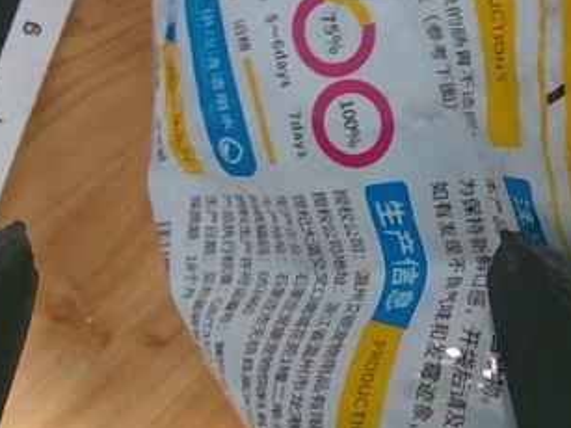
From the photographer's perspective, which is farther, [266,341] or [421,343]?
[266,341]

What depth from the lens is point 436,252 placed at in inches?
6.18

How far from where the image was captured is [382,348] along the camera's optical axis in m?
0.160

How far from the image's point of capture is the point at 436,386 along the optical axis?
0.151 metres

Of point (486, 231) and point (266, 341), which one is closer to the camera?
point (486, 231)

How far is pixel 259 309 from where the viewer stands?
0.608ft

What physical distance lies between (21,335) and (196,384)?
7.23 inches

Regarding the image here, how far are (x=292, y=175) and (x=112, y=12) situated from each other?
0.167 meters

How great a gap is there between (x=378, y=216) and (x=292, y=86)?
33mm

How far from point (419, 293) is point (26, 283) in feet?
0.243

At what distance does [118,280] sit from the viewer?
314 mm

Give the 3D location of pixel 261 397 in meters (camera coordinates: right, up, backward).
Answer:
(-0.005, -0.039, -0.177)

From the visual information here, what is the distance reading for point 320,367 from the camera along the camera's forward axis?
167 mm

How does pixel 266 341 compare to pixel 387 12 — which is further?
pixel 266 341

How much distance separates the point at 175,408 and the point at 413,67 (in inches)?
8.25

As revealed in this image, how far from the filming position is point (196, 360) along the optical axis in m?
0.322

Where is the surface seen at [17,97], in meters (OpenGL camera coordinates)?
(-0.102, 0.044, -0.301)

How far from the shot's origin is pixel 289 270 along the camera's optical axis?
0.603ft

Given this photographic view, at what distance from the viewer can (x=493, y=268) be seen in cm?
14.9

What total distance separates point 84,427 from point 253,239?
0.160 meters

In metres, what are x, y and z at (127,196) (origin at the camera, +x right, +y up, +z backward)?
(-0.062, 0.007, -0.314)
